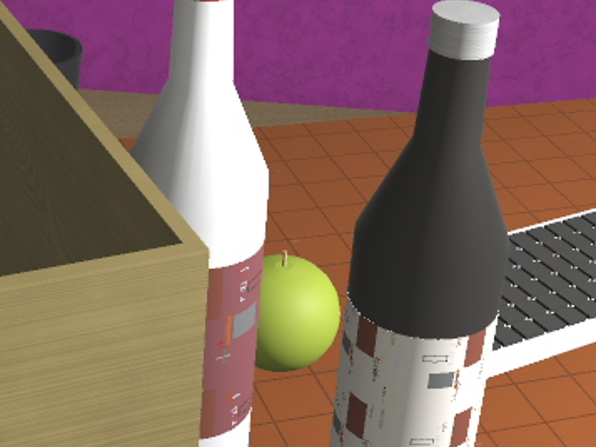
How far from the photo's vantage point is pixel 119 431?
592 millimetres

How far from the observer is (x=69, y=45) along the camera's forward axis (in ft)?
3.42

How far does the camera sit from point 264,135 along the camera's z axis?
117.1 cm

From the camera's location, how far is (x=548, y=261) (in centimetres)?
98.8

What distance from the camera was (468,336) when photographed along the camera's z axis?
65.3 cm

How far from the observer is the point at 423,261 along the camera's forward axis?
630mm

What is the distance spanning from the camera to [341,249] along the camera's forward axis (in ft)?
3.32
